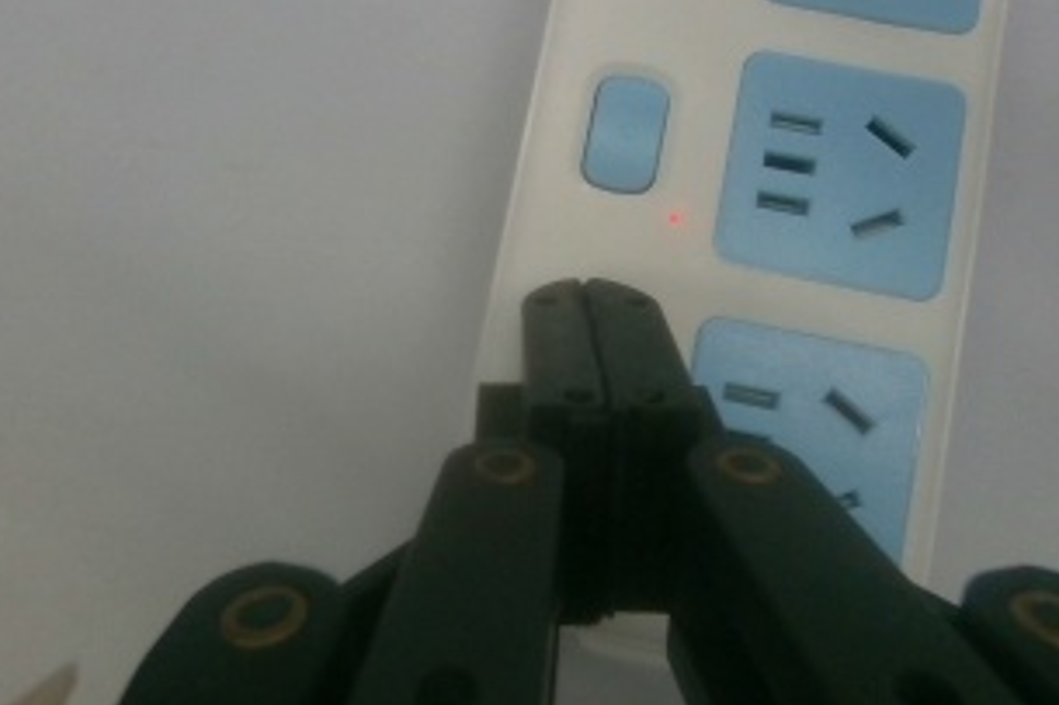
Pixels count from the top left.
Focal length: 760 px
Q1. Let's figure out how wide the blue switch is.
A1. 0.011 m.

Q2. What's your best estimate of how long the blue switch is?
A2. 0.019 m.

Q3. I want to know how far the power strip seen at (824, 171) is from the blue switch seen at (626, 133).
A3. 0.031 m.

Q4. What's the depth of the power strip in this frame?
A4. 0.116 m.

